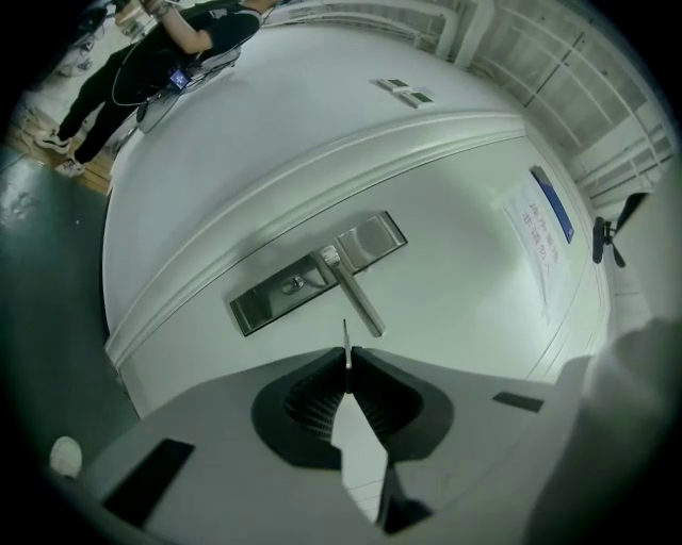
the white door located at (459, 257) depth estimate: 0.265 metres
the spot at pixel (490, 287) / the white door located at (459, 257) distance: 0.096 metres
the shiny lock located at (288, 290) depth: 0.254 metres
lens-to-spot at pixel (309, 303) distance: 0.262 metres
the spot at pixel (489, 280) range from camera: 0.256 metres
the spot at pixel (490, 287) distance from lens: 0.254 metres
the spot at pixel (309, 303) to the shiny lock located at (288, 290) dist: 0.042 metres
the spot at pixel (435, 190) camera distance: 0.284 metres
